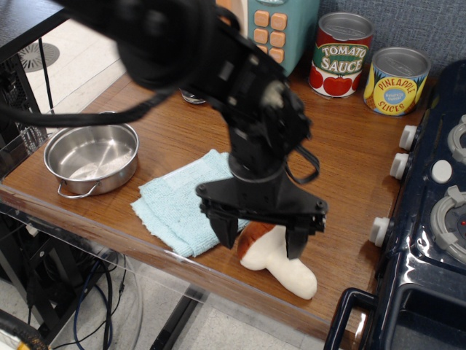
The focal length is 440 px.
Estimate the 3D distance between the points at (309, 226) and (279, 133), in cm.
10.0
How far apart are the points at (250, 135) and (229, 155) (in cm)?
4.0
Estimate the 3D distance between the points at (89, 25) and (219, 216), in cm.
22.0
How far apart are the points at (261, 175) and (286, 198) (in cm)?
5.1
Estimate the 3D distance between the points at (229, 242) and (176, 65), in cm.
22.7
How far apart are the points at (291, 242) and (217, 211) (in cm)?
6.3
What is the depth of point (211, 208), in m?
0.35
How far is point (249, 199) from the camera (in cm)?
32.1
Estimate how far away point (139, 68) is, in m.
0.17
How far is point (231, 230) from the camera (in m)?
0.37
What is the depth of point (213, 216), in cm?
34.7
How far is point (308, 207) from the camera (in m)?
0.33
